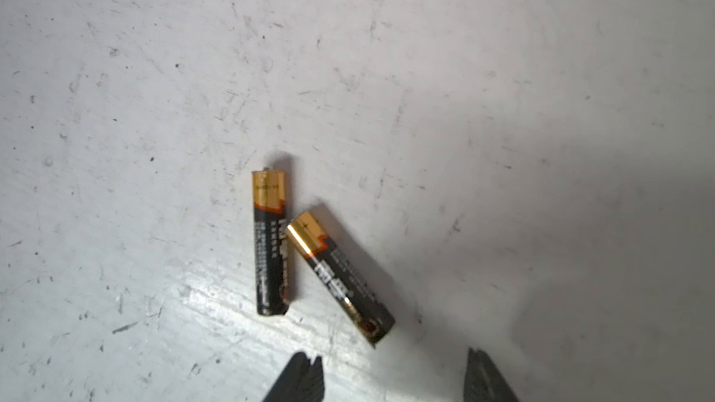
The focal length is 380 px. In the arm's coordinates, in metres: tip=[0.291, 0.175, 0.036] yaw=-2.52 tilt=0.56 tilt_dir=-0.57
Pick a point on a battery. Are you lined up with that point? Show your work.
Battery: at (319, 248)
Going straight down, the gripper lands at: (403, 331)
Gap right in the picture ≈ -0.024 m
Gap up in the picture ≈ 0.025 m
Picture right, in the arm's axes = (cos(yaw), sin(yaw)) = (cos(-2.52), sin(-2.52)) = (-0.813, -0.582)
Picture up, in the arm's axes = (-sin(yaw), cos(yaw)) = (0.582, -0.813)
Move = gap right × picture right + gap up × picture up = -0.024 × (-0.813, -0.582) + 0.025 × (0.582, -0.813) = (0.034, -0.006) m
New position = tip + move = (0.291, 0.175) + (0.034, -0.006) = (0.325, 0.169) m
Length of the move = √(0.034² + (-0.006)²) = 0.035 m
Lined up (within 0.02 m)? 0.035 ≥ 0.02, so no
